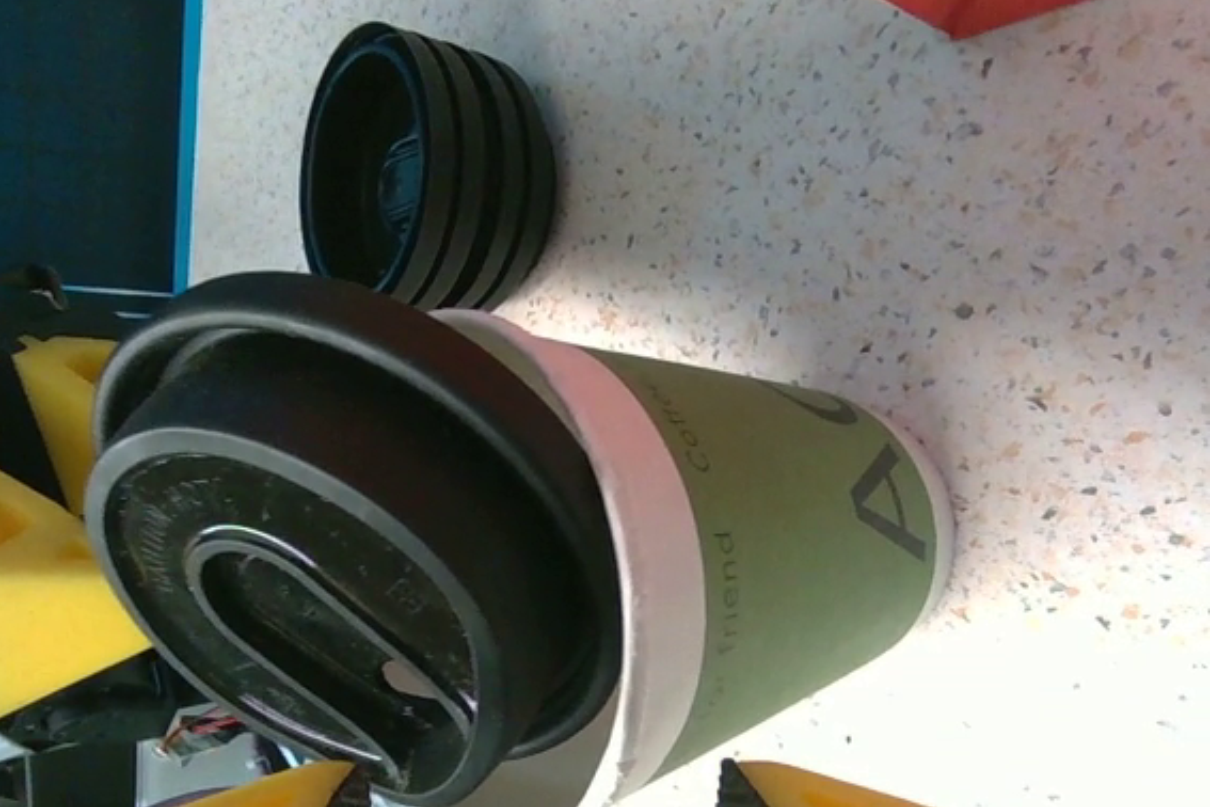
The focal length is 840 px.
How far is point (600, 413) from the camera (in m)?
0.111
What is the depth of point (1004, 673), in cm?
17.2
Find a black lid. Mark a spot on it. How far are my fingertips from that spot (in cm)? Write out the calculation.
Where the fingertips would meet: pixel (542, 801), depth: about 9.3 cm
Black lid: pixel (336, 498), depth: about 9.3 cm
Ahead = object depth - fingertip depth = 9.3 - 9.3 = 0.0 cm
Right of the fingertips: about -2.3 cm
Down from the fingertips: about -3.4 cm
Total distance = sqrt(ahead^2 + right^2 + down^2) = sqrt(0.0^2 + (-2.3)^2 + (-3.4)^2) = 4.1 cm
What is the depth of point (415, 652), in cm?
10.6
